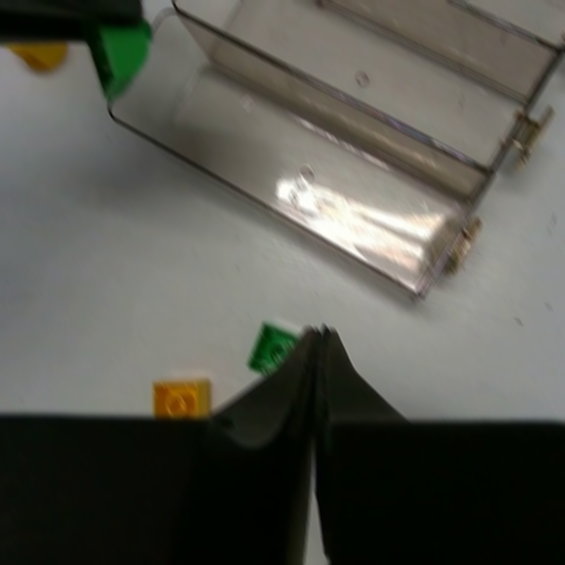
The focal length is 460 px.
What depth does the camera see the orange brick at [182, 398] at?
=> about 12.0 inches
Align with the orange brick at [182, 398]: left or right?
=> left
